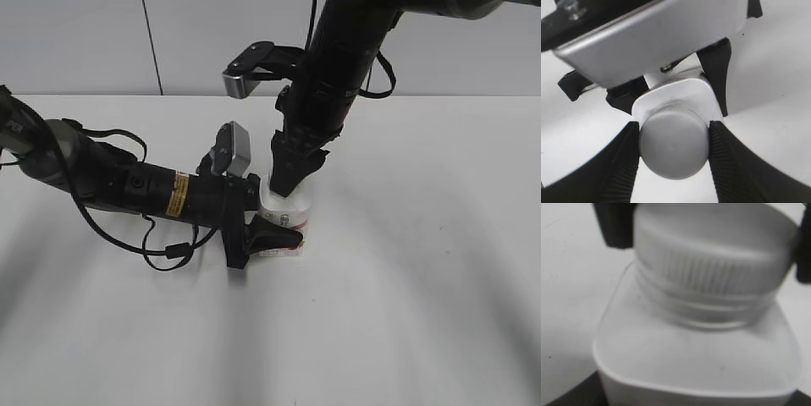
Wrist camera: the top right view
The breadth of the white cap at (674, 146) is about 0.034 m.
